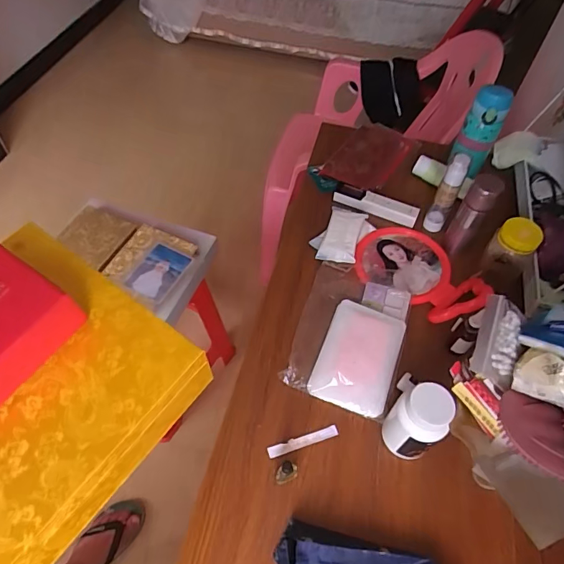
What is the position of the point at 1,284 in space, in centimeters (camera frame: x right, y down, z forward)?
(-22.3, 0.2, 34.8)

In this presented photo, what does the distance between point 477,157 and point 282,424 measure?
1.902 feet

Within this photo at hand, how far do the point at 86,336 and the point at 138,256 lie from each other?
1.940 feet

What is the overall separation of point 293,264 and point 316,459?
1.005 ft

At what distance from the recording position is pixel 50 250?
413mm

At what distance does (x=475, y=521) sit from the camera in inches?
18.85

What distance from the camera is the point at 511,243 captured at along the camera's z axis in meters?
0.62

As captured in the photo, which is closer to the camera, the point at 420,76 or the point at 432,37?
the point at 420,76

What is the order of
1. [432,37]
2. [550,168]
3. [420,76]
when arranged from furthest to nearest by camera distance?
1. [432,37]
2. [420,76]
3. [550,168]

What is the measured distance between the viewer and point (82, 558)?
1.02m

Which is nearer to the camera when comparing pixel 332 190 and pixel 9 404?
pixel 9 404

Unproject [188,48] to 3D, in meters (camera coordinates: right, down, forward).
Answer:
(-0.533, -1.327, 2.493)

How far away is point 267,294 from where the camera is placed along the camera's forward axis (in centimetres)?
70.1

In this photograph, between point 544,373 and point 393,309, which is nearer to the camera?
point 544,373

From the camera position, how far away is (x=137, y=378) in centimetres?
35.9

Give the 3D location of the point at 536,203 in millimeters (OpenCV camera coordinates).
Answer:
(432, -132, 742)

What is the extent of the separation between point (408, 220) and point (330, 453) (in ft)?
1.34

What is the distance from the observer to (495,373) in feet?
1.29

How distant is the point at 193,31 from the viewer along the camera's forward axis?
236.0cm

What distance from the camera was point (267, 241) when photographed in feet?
4.92

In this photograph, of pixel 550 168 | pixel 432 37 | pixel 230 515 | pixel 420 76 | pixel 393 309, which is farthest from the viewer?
pixel 432 37

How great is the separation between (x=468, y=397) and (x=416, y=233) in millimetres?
318

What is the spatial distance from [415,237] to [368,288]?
5.45 inches
